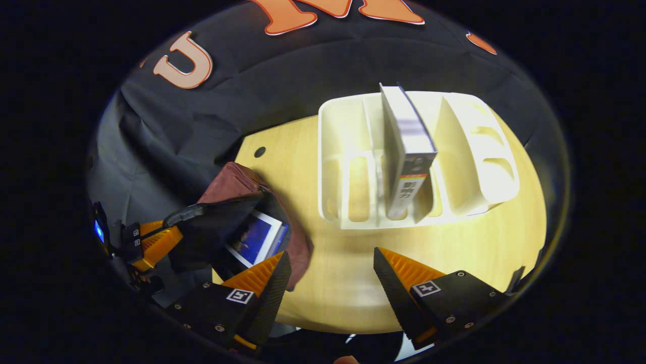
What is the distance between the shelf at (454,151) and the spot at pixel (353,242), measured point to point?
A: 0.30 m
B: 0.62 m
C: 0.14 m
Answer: A
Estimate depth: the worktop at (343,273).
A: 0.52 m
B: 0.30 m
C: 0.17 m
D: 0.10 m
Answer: B
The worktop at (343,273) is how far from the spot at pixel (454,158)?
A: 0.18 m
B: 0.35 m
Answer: B
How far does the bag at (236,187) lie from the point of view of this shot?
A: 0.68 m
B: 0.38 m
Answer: B
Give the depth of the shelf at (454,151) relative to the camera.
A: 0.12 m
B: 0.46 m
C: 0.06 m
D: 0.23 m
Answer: D
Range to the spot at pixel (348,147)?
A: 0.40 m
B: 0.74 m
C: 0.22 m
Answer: A
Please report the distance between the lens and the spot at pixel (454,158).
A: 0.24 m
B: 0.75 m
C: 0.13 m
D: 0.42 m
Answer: A
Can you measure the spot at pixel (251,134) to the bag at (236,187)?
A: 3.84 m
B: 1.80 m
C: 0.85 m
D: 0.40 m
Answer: D
